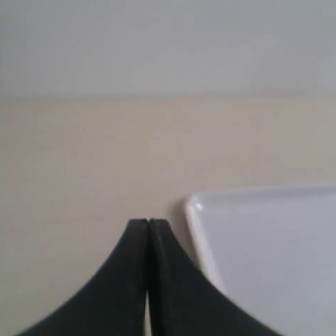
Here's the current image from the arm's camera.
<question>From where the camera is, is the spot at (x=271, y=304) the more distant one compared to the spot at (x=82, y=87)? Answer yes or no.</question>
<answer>no</answer>
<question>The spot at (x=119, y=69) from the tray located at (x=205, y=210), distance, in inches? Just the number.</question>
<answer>10.4</answer>
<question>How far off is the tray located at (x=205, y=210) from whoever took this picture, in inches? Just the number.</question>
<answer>15.5</answer>
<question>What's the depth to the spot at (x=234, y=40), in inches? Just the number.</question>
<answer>20.4</answer>
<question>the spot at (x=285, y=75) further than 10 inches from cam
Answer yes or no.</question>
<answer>yes</answer>
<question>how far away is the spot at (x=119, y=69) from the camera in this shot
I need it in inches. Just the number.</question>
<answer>20.5</answer>
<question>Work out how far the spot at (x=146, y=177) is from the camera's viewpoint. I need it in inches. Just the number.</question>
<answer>16.7</answer>
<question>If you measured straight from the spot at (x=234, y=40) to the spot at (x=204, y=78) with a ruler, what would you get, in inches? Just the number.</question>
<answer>2.9</answer>
